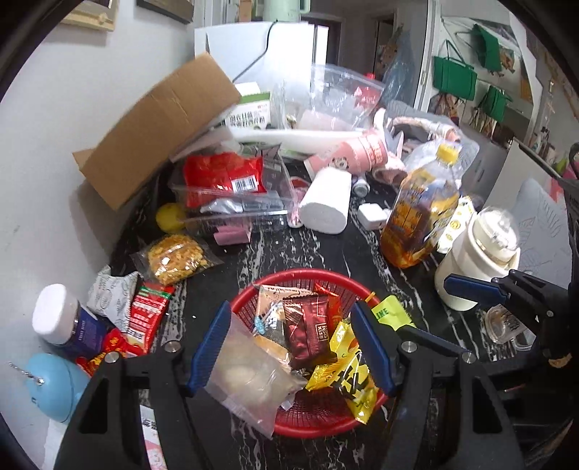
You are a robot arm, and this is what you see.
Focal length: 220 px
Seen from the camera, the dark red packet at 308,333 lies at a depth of 17.8 centimetres.
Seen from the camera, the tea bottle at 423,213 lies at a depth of 24.8 centimetres.
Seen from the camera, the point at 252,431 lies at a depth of 16.9 centimetres.
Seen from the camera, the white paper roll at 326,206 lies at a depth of 34.3 centimetres.
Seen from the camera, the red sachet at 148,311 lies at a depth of 24.7 centimetres.
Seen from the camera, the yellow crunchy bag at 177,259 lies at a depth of 29.2 centimetres.
